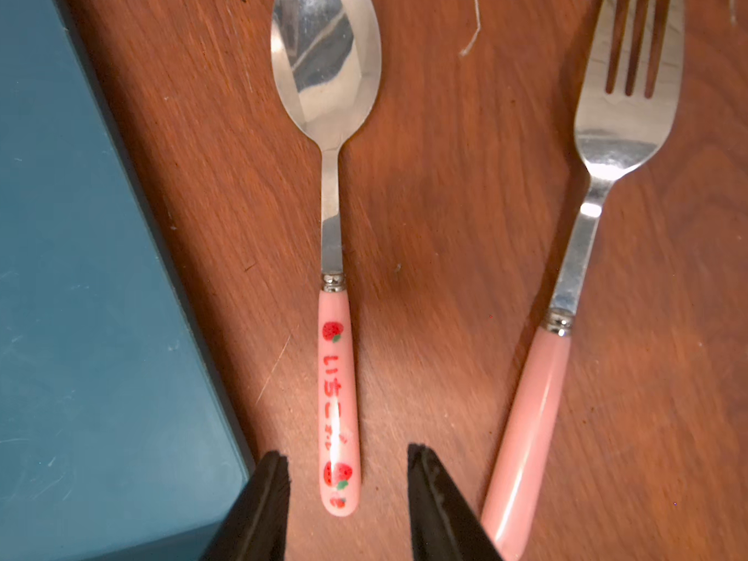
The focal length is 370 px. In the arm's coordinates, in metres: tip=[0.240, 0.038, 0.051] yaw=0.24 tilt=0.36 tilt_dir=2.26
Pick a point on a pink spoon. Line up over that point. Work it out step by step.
Pink spoon: at (333, 224)
Where the gripper would land: (373, 394)
Error right in the picture: about -0.014 m
Error up in the picture: about 0.058 m
Picture right, in the arm's axes = (cos(yaw), sin(yaw)) = (cos(0.24), sin(0.24)) = (0.971, 0.238)
Picture up, in the arm's axes = (-sin(yaw), cos(yaw)) = (-0.238, 0.971)
Move = error right * picture right + error up * picture up = -0.014 * (0.971, 0.238) + 0.058 * (-0.238, 0.971) = (-0.027, 0.053) m
Target = tip + move = (0.240, 0.038) + (-0.027, 0.053) = (0.213, 0.091) m
Distance to move = sqrt((-0.027)^2 + 0.053^2) = 0.059 m
Lined up already (within 0.02 m)? 0.059 >= 0.02, so no
